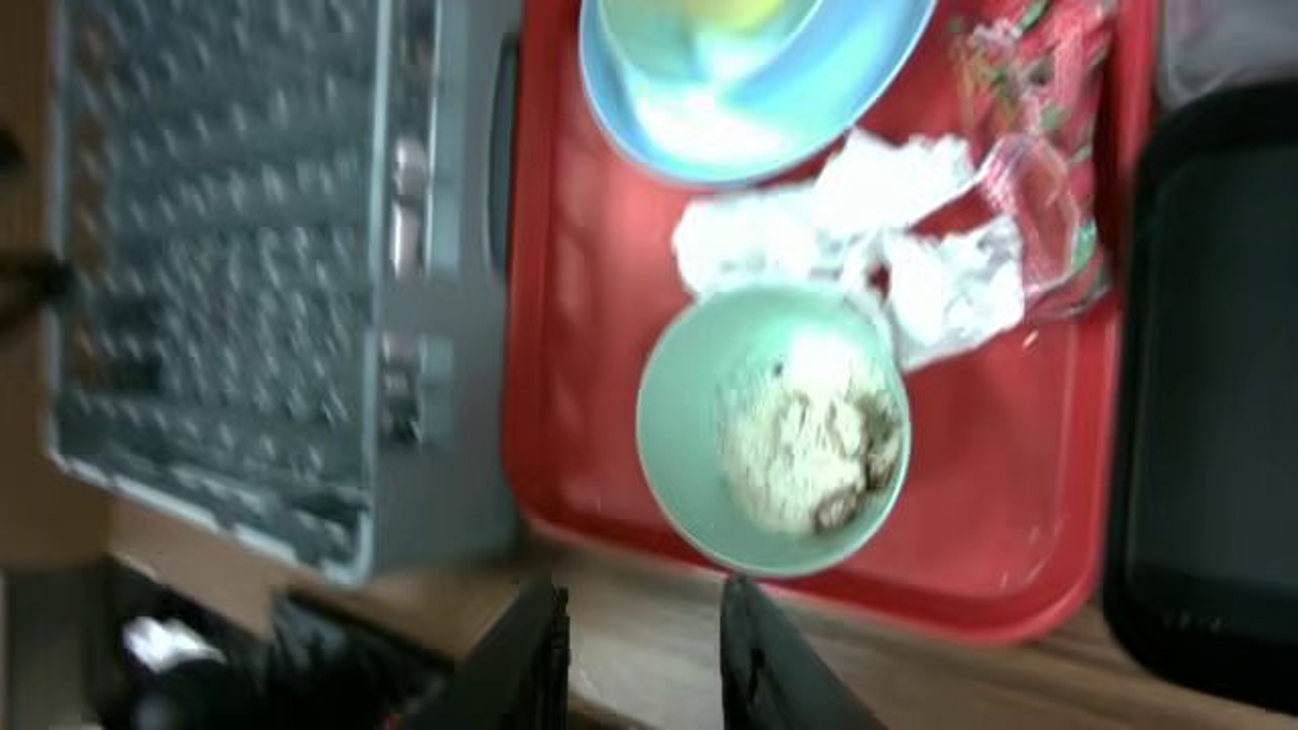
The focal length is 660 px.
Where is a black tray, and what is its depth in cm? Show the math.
Pixel: (1217, 406)
Endpoints: (1200, 102), (1200, 688)
Span in the image = 688 − 102 = 586 px
Real span ≈ 19.1 cm
Depth = focal length × real span ÷ span in the image = 660 × 19.1 ÷ 586 = 21.5 cm
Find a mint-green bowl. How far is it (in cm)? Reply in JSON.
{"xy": [771, 439], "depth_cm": 30.3}
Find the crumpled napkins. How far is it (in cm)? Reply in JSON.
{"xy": [852, 213], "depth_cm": 27.9}
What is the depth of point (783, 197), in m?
0.301
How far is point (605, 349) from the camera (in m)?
0.370
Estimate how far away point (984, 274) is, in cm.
25.6
